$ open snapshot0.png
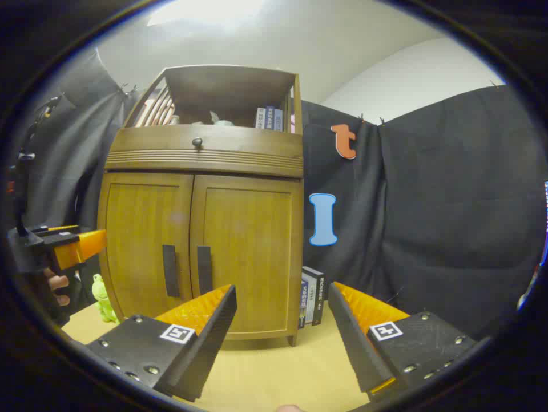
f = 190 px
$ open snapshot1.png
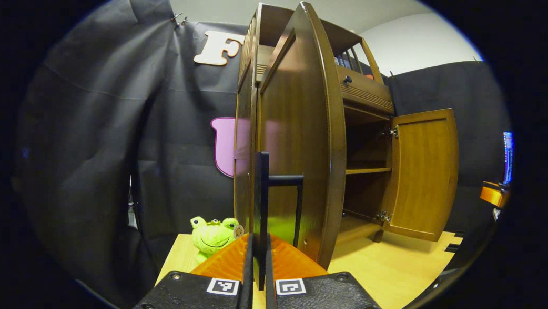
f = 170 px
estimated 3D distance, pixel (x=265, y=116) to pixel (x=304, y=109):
16.6 cm
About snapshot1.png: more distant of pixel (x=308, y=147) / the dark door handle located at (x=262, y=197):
Pixel (x=308, y=147)
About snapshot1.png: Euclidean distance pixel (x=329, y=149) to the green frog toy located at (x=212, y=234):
38.7 cm
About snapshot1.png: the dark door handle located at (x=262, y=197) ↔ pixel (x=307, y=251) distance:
8.3 cm
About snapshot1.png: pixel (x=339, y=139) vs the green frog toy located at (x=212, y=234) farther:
The green frog toy located at (x=212, y=234)
